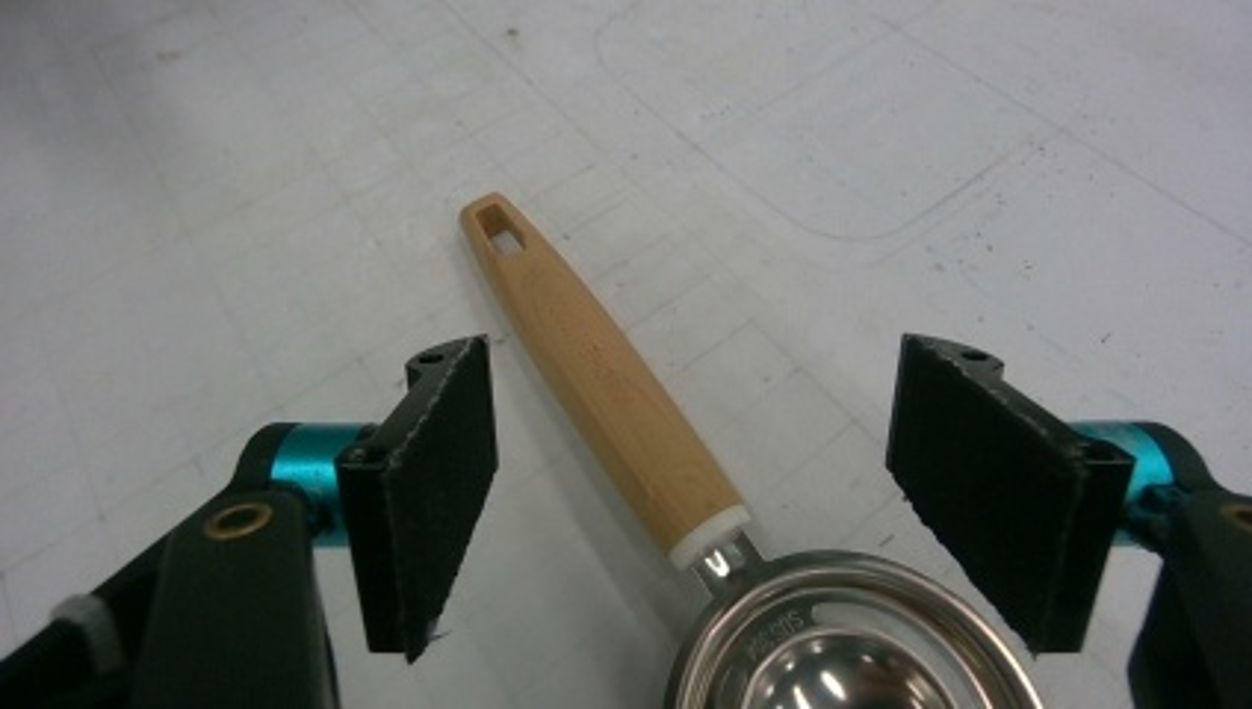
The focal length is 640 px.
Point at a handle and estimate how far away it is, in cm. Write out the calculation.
Location: (606, 391)
Edge pixels: (557, 400), (632, 348)
Apparent size = sqrt((632 - 557)^2 + (400 - 348)^2) = 91 px
Actual size: about 2.2 cm
Depth = focal length * actual size / apparent size = 640 * 2.2 / 91 = 15.5 cm
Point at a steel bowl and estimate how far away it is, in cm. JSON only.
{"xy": [837, 651], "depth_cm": 13.1}
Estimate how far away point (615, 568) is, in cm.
14.7
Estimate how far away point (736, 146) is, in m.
0.214
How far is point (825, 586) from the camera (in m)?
0.134
